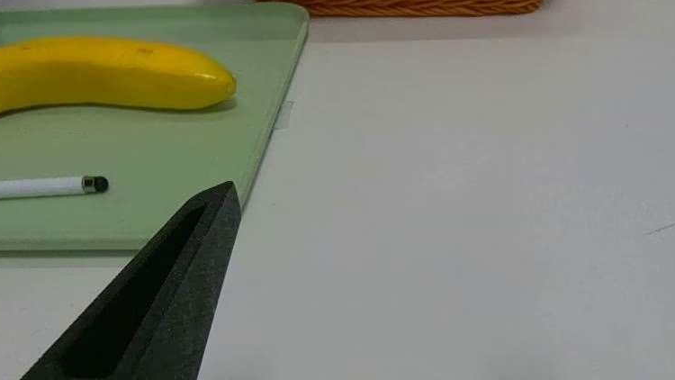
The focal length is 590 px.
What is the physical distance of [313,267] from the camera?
10.19 inches

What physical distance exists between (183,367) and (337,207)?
0.649 feet

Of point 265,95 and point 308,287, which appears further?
point 265,95

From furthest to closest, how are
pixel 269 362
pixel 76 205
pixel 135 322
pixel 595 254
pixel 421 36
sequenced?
pixel 421 36 > pixel 76 205 > pixel 595 254 > pixel 269 362 > pixel 135 322

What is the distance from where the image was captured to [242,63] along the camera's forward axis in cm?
41.8

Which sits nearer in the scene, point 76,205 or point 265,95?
point 76,205

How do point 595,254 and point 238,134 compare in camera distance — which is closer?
point 595,254

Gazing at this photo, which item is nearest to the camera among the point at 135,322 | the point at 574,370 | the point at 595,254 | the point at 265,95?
the point at 135,322

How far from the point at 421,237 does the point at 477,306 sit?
0.047 metres

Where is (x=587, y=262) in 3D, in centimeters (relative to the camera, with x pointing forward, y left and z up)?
(23.9, -10.8, -3.1)

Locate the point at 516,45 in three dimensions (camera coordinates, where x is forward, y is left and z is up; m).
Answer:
(0.404, -0.126, 0.101)

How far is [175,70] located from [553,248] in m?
0.232

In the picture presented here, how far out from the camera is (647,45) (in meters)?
0.385

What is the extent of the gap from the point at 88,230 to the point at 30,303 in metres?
0.046

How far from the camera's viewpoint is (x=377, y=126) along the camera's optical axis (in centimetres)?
34.1

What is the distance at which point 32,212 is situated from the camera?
0.311m

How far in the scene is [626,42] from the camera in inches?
15.46

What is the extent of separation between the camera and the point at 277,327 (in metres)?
0.235

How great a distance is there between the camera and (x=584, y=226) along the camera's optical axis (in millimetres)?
256

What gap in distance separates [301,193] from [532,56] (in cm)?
19.8

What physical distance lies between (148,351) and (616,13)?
1.484 ft

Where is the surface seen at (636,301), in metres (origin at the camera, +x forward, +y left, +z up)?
(0.220, -0.121, -0.045)

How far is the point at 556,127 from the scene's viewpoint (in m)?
0.321
